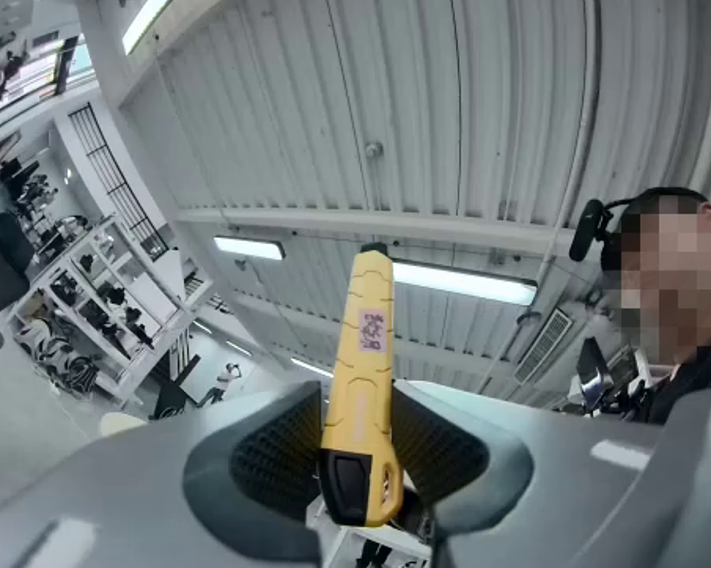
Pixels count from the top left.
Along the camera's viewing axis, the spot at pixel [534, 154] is 3.7 ft out.
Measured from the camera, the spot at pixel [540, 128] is 3.3 ft away.
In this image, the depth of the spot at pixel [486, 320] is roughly 7.5 ft.
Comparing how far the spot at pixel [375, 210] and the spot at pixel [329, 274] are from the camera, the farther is the spot at pixel [329, 274].
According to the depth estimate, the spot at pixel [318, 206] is 7.0 ft from the camera.
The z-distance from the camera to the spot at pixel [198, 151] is 7.2 ft.
